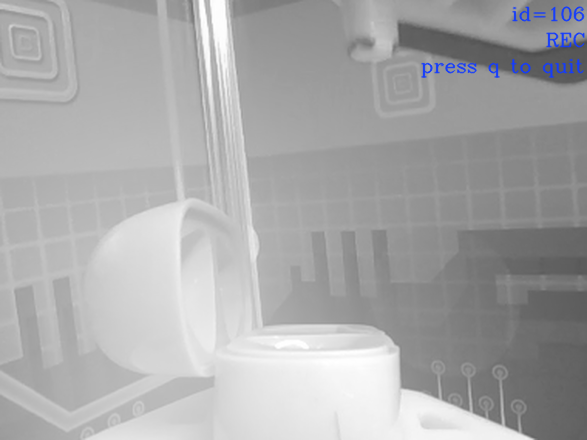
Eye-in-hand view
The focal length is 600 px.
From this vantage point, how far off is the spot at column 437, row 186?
69.9cm
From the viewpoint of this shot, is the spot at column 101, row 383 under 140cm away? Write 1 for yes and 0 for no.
1
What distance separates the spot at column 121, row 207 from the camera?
69.5cm
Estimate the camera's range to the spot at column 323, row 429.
5.5cm
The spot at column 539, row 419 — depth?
67.1cm
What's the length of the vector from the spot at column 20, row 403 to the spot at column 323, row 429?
60.8cm
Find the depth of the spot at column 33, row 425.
59.0cm
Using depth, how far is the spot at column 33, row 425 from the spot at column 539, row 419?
53.6cm
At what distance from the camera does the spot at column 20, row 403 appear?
58.0cm
